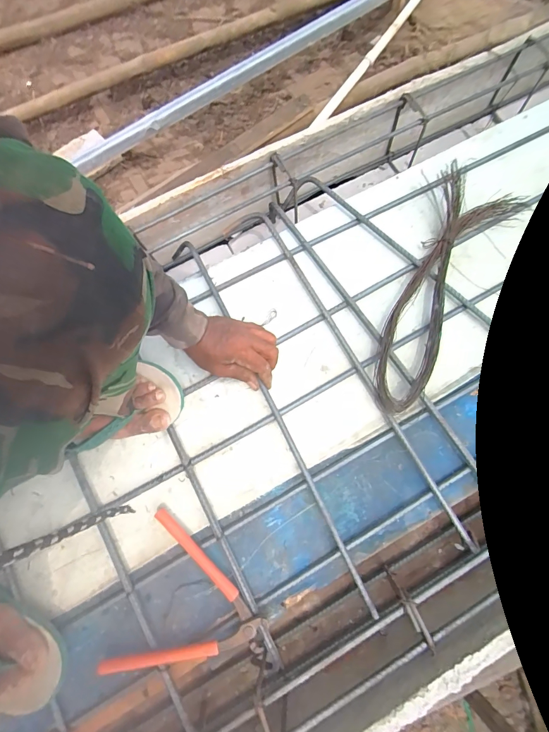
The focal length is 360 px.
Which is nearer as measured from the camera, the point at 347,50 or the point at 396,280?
the point at 396,280

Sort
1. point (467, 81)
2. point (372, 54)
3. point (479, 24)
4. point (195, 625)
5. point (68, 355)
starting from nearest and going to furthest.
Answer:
point (68, 355), point (195, 625), point (467, 81), point (372, 54), point (479, 24)

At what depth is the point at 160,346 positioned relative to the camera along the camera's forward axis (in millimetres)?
595

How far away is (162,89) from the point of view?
123.1 cm

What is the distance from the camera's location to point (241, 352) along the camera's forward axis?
515 millimetres

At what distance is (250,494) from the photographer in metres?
0.548

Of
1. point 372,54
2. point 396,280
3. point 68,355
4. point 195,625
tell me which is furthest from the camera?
point 372,54

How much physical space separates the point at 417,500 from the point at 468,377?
214 mm

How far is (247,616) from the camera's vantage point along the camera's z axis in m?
0.488

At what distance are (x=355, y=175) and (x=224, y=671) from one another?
0.948 meters

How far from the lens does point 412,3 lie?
1.314m

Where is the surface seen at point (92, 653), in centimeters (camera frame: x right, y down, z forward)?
(-25.0, 39.5, 50.0)

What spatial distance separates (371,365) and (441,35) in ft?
4.904

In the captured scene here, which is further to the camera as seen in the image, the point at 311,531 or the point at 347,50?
the point at 347,50

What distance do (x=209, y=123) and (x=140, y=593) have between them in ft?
4.368

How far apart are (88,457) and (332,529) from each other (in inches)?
15.09

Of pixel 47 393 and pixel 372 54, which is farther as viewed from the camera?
pixel 372 54

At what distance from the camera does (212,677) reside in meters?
0.566

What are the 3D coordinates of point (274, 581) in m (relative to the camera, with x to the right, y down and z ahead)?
(0.000, 0.306, 0.518)

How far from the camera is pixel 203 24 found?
4.289ft

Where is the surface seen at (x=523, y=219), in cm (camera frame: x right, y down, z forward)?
(43.2, -25.5, 63.2)

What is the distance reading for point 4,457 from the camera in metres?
0.186

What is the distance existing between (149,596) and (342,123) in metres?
0.820
